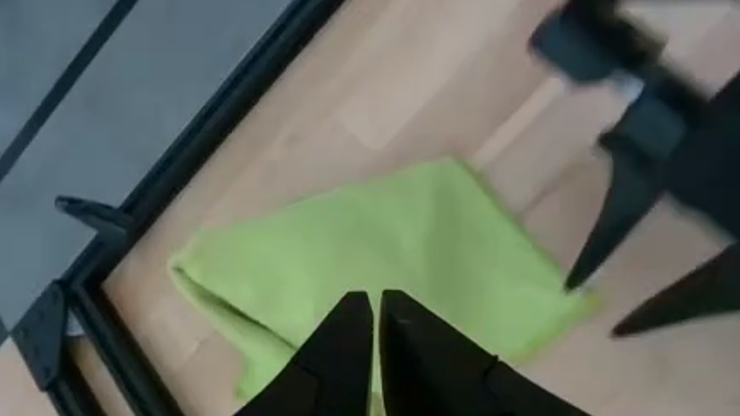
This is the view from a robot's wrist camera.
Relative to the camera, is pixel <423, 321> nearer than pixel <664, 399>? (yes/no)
Yes.

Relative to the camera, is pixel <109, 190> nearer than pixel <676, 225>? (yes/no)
No.

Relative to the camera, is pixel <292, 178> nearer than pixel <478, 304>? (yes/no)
No.

